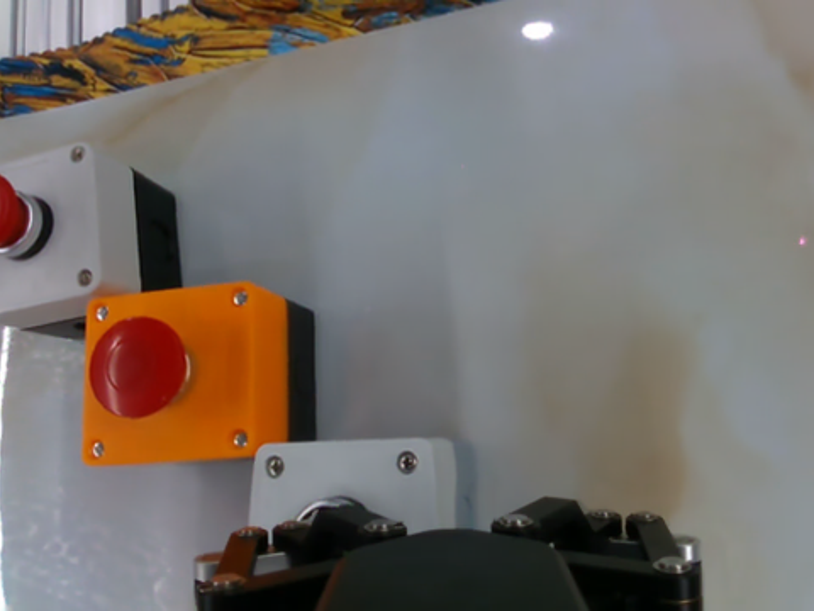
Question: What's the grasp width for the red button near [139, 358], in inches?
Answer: It's about 1.6 inches across.

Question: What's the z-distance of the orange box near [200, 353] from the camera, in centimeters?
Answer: It's 31.7 centimeters away.

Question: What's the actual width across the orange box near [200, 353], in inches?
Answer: Close to 3.9 inches.

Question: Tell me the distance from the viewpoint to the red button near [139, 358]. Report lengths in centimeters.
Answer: Roughly 30.1 centimeters from the viewpoint.

